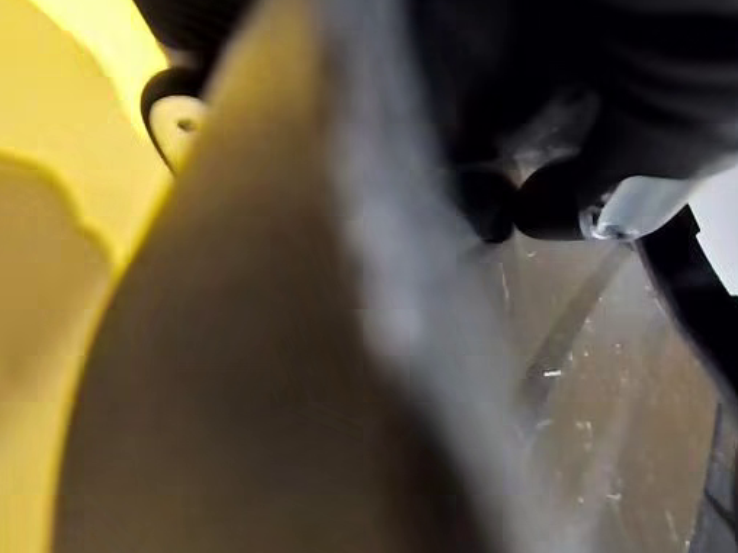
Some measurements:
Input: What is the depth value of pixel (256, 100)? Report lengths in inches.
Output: Around 3.9 in.
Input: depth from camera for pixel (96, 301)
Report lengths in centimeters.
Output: Around 12.2 cm.
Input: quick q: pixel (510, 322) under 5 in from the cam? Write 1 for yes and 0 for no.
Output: 1
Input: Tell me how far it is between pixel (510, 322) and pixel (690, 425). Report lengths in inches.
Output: Around 2.3 in.
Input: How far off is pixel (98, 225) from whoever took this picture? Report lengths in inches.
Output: Around 4.3 in.
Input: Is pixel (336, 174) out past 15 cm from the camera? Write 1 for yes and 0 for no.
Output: 0
